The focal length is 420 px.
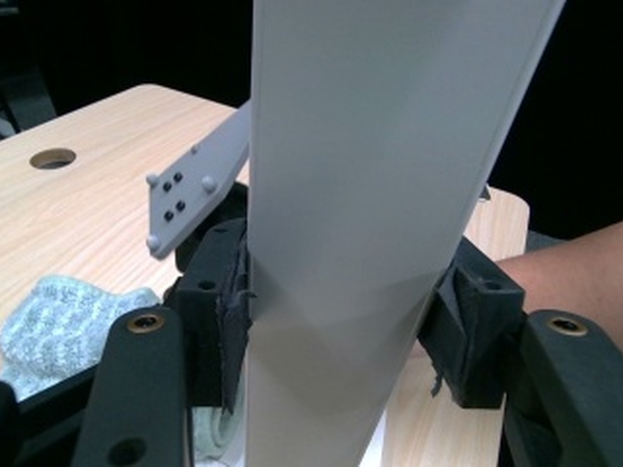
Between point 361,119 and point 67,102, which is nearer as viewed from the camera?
point 361,119

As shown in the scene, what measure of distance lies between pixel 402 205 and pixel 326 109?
0.022 m

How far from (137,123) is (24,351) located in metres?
0.388

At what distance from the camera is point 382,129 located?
0.070m

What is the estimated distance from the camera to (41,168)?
0.464 metres

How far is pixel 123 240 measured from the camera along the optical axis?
38.6cm

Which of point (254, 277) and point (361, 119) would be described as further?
point (254, 277)

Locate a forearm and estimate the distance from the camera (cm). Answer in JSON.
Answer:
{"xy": [604, 283], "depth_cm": 23.8}

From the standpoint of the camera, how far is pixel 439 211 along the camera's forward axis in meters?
0.078

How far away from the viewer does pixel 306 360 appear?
106 millimetres

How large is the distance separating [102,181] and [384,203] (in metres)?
0.450

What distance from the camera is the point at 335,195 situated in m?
0.078

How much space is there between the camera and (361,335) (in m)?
0.097

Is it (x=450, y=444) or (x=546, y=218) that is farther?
(x=546, y=218)

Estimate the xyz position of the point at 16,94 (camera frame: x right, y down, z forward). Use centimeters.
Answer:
(-140.0, -66.1, 193.6)

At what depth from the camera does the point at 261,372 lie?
11.4 centimetres

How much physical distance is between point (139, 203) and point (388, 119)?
408mm

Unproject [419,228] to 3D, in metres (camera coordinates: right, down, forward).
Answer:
(0.020, -0.001, 0.080)
